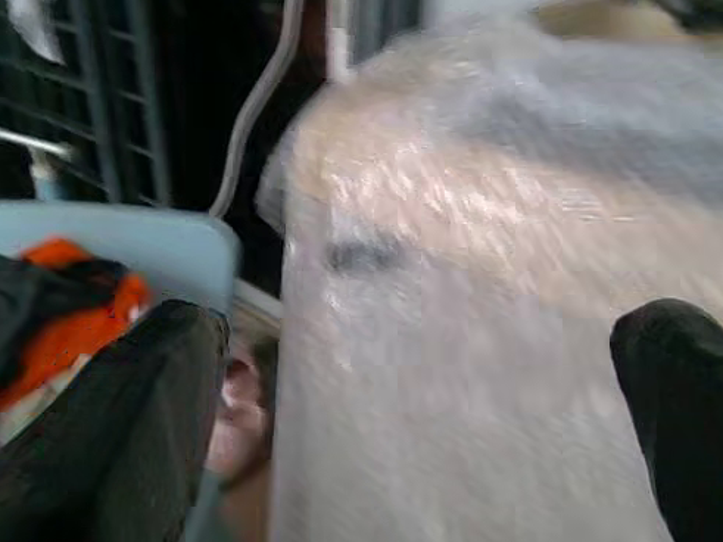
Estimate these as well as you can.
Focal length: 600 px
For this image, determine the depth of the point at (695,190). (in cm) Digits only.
17.9
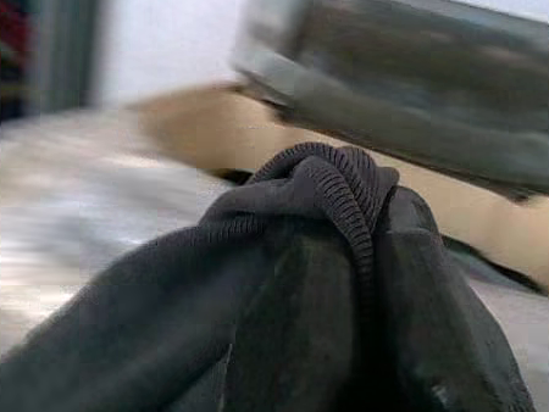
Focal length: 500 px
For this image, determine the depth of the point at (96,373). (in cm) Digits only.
9.1
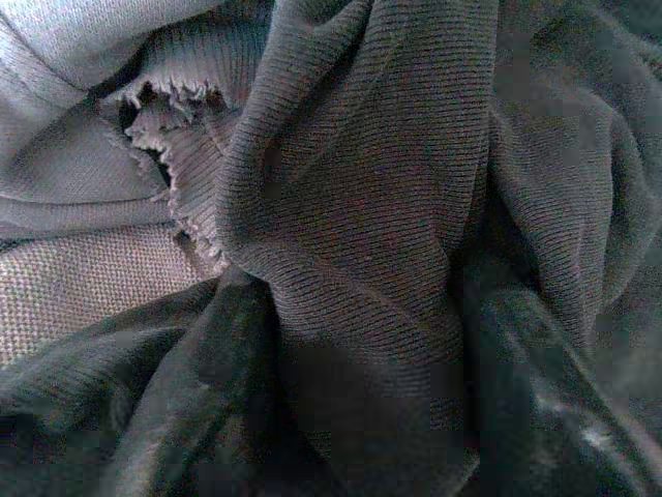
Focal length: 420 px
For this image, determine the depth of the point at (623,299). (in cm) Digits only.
11.0
